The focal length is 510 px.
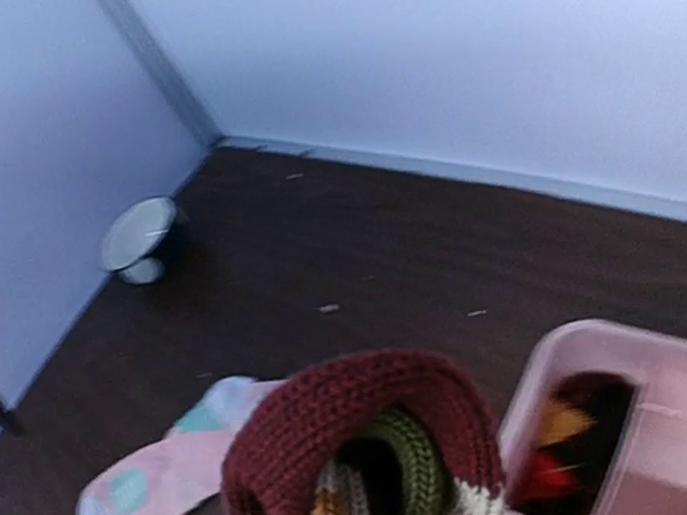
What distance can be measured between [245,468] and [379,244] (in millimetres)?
427

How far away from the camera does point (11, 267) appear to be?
0.590 meters

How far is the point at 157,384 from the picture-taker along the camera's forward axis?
0.494 m

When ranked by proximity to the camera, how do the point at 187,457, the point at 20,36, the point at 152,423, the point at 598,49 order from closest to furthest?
the point at 598,49 < the point at 187,457 < the point at 152,423 < the point at 20,36

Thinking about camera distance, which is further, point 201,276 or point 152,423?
point 201,276

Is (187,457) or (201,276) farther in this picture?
(201,276)

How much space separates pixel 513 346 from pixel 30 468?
0.551m

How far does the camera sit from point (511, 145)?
0.461 meters

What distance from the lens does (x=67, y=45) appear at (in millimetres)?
577

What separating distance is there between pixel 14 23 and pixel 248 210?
407 millimetres

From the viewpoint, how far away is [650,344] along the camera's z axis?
249 mm

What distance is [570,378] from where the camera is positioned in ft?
0.948

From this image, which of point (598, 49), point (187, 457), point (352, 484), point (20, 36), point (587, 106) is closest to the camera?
point (352, 484)

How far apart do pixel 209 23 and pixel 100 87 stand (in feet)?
0.646

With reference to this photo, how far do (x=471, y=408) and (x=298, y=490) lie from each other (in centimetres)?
2.8

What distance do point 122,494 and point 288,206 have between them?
362 millimetres

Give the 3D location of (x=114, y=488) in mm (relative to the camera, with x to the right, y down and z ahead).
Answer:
(-218, 222, 414)

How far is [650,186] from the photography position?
1.297 feet

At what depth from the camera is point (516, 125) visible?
1.439 feet

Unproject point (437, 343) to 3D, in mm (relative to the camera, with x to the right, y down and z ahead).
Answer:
(75, 69, 399)

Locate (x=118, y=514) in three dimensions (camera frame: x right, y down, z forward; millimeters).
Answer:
(-209, 241, 398)

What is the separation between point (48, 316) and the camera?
646 millimetres
